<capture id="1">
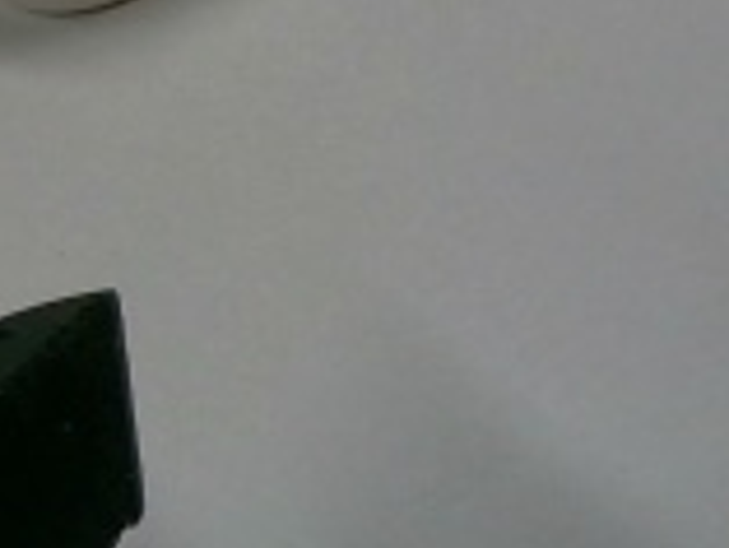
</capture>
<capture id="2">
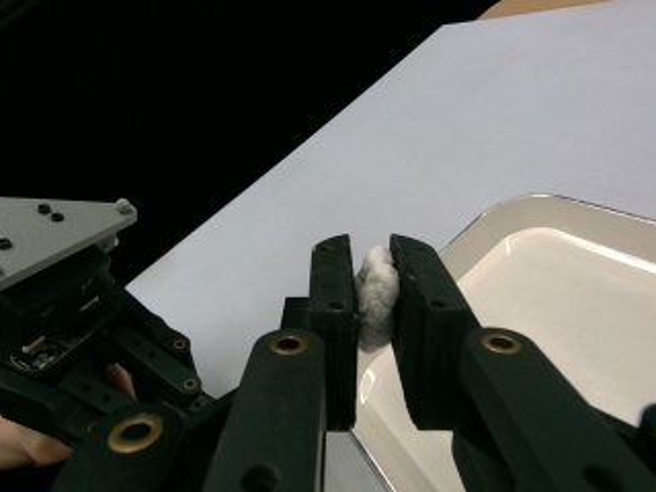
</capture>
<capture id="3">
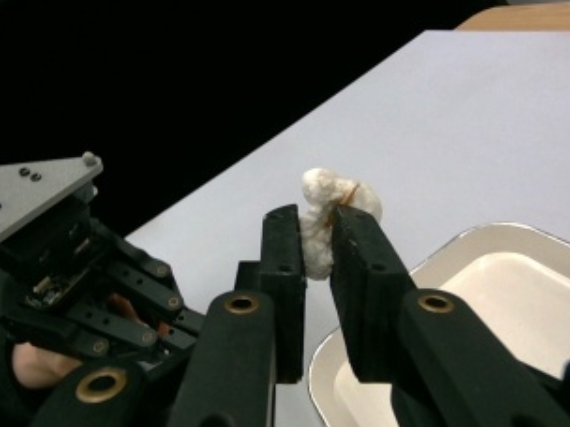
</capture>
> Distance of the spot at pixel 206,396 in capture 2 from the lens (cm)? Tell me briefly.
Roughly 20.0 cm.
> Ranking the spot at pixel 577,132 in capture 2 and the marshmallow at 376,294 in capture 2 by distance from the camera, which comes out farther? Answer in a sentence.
The more distant is the spot at pixel 577,132 in capture 2.
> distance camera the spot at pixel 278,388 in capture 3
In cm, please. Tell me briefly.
Around 24.1 cm.
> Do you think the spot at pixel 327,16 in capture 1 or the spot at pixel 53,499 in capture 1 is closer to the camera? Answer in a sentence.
The spot at pixel 53,499 in capture 1 sits closer.
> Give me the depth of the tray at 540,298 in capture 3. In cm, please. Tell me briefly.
About 20.5 cm from the camera.
